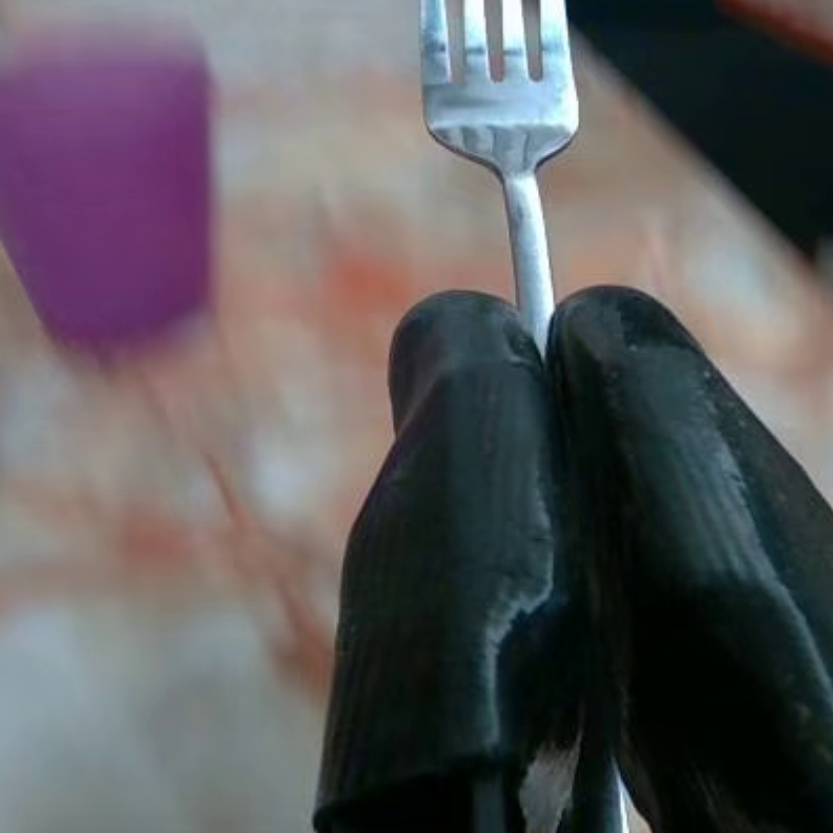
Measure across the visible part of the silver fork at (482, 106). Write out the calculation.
Physical span ≈ 2.3 cm
Endpoints: (423, 110), (577, 102)
Apparent span = √((577 - 423)² + (110 - 102)²) = 154 px
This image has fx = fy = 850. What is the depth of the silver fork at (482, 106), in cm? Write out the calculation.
Distance = focal length · physical span / apparent span = 850 · 2.3 / 154 = 12.7 cm
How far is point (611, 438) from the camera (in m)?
0.069
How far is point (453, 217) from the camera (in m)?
0.342
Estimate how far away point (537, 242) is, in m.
0.116
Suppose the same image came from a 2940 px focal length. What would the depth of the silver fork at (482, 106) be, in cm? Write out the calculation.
Distance = focal length · physical span / apparent span = 2940 · 2.3 / 154 = 43.9 cm
